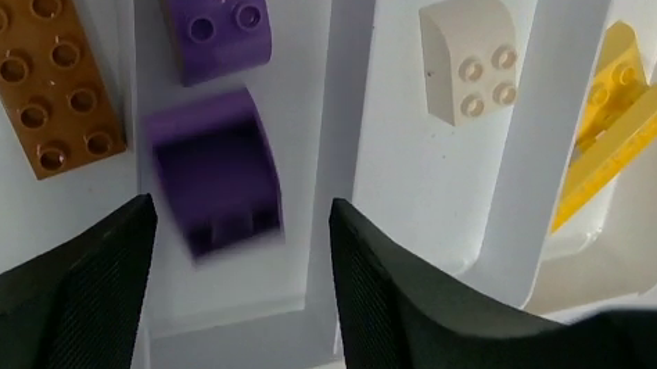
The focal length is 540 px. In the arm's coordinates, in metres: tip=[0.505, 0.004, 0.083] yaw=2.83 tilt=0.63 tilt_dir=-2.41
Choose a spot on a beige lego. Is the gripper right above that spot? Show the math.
Beige lego: pixel (466, 56)
Where the gripper would land: (212, 165)
Gap right in the picture ≈ 0.107 m
Gap up in the picture ≈ 0.026 m
Picture right, in the arm's axes = (cos(yaw), sin(yaw)) = (cos(2.83), sin(2.83)) = (-0.952, 0.307)
Picture up, in the arm's axes = (-sin(yaw), cos(yaw)) = (-0.307, -0.952)
Move = gap right · picture right + gap up · picture up = 0.107 · (-0.952, 0.307) + 0.026 · (-0.307, -0.952) = (-0.110, 0.008) m
Goal = tip + move = (0.505, 0.004) + (-0.110, 0.008) = (0.395, 0.012) m
Distance to move = √((-0.110)² + 0.008²) = 0.110 m
Lined up (within 0.02 m)? 0.110 ≥ 0.02, so no
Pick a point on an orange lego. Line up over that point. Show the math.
Orange lego: pixel (43, 71)
Where the gripper would land: (212, 165)
Gap right in the picture ≈ -0.049 m
Gap up in the picture ≈ 0.028 m
Picture right, in the arm's axes = (cos(yaw), sin(yaw)) = (cos(2.83), sin(2.83)) = (-0.952, 0.307)
Picture up, in the arm's axes = (-sin(yaw), cos(yaw)) = (-0.307, -0.952)
Move = gap right · picture right + gap up · picture up = -0.049 · (-0.952, 0.307) + 0.028 · (-0.307, -0.952) = (0.038, -0.042) m
Goal = tip + move = (0.505, 0.004) + (0.038, -0.042) = (0.543, -0.038) m
Distance to move = √(0.038² + (-0.042)²) = 0.057 m
Lined up before moving (within 0.02 m)? 0.057 ≥ 0.02, so no
